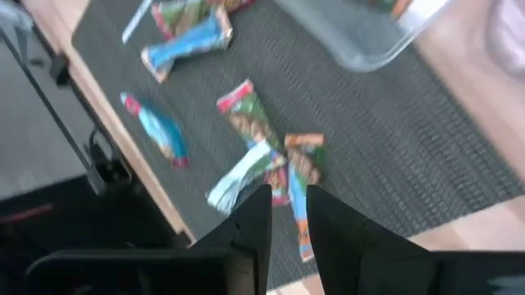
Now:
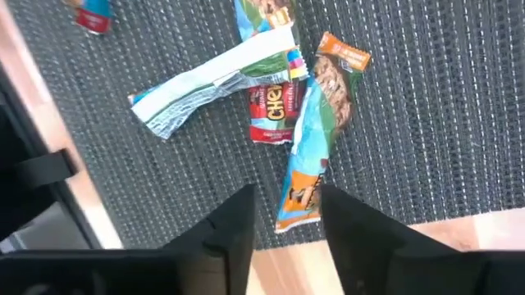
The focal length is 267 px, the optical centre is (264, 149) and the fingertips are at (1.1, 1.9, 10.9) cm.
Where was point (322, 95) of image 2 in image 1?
[297, 170]
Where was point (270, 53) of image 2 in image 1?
[260, 156]
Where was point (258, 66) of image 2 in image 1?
[257, 164]
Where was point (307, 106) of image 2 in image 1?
[291, 178]
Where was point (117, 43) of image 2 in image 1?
[194, 168]
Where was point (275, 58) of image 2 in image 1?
[263, 158]
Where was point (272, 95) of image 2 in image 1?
[272, 176]
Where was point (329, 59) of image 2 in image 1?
[294, 148]
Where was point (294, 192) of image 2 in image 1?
[301, 231]
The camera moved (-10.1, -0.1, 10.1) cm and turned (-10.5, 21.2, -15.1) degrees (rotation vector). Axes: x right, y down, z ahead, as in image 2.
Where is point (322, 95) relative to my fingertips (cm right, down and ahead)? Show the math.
Same point in image 1: (297, 170)
Lens distortion: small
Corrected for the turn = (297, 170) rotated by (10.5, -21.2, 15.1) degrees = (197, 116)
Disparity in x = 197 - 322 = -125 px
Pixels from centre = 197 - 264 = -67 px
Depth = (focal length · move right - pixels from centre · move ahead) / disparity = (267 · (-10.1) - (-67) · 10.1) / (-125) = (-2696.7 - (-676.7)) / (-125) = -2020 / (-125) = 16.2 cm
Right of the camera = (x - centre x) · depth / focal length = (322 - 264) · 16.2 / 267 = 3.5 cm
Down from the camera = (y - centre y) · depth / focal length = (95 - 149) · 16.2 / 267 = -3.3 cm
Offset = (right, down, depth) - fingertips = (3.5, -3.3, 16.2) - (1.1, 1.9, 10.9) = (2.4, -5.2, 5.3) cm
If I closed now, would that point be between the fingertips? no
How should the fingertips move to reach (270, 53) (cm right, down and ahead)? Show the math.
Same point in image 1: (260, 156)
Lens distortion: small
Corrected for the turn = (260, 156) rotated by (10.5, -21.2, 15.1) degrees = (161, 90)
Disparity in x = 161 - 270 = -109 px
Pixels from centre = 161 - 264 = -103 px
Depth = (focal length · move right - pixels from centre · move ahead) / disparity = (267 · (-10.1) - (-103) · 10.1) / (-109) = (-2696.7 - (-1040.3)) / (-109) = -1656.4 / (-109) = 15.2 cm
Right of the camera = (x - centre x) · depth / focal length = (270 - 264) · 15.2 / 267 = 0.3 cm
Down from the camera = (y - centre y) · depth / focal length = (53 - 149) · 15.2 / 267 = -5.5 cm
Offset = (right, down, depth) - fingertips = (0.3, -5.5, 15.2) - (1.1, 1.9, 10.9) = (-0.8, -7.4, 4.3) cm
If I closed now, would that point be between the fingertips? no
